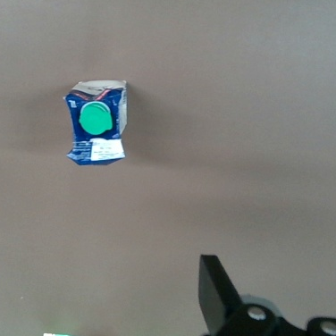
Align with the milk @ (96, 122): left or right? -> Left
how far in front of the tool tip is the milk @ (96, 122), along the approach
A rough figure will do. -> Around 0.19 m
